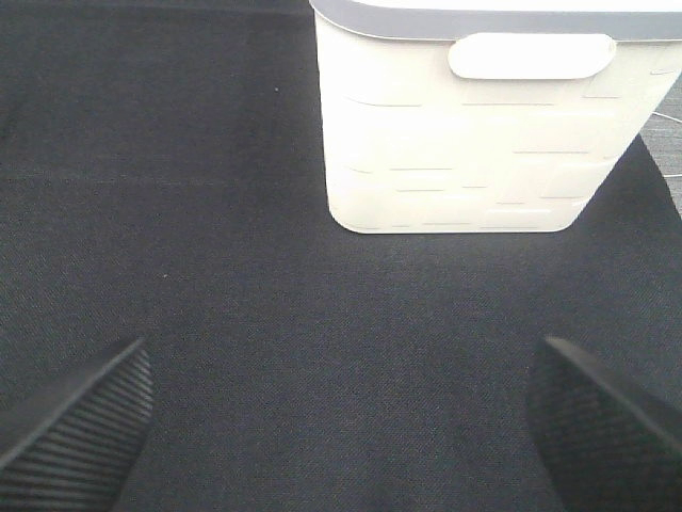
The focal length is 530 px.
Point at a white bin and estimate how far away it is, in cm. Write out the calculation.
Pixel: (459, 138)
Edges: (322, 116), (649, 116)
Span in pixels = 649 - 322 = 327 px
Actual span ≈ 21.5 cm
Depth = focal length · actual span / span in pixels = 530 · 21.5 / 327 = 34.8 cm
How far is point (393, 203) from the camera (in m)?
0.418
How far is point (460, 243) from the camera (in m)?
0.451
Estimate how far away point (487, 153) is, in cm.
37.4
